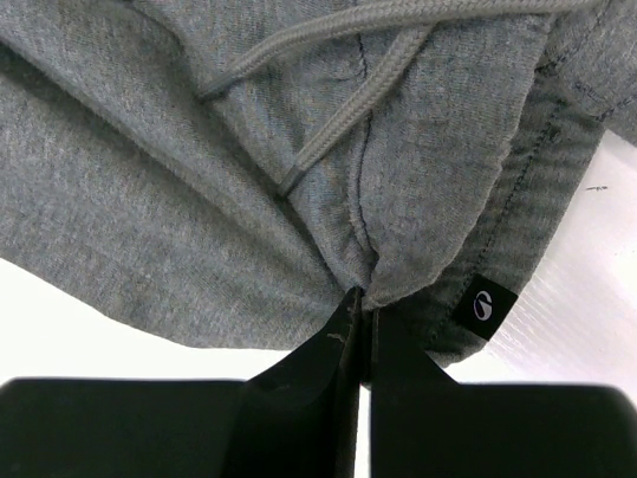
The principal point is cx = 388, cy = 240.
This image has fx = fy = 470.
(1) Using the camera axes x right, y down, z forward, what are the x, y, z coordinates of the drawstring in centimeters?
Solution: (1.3, -5.7, 11.1)
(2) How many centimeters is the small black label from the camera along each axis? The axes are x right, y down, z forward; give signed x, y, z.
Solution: (3.1, 2.1, 14.9)
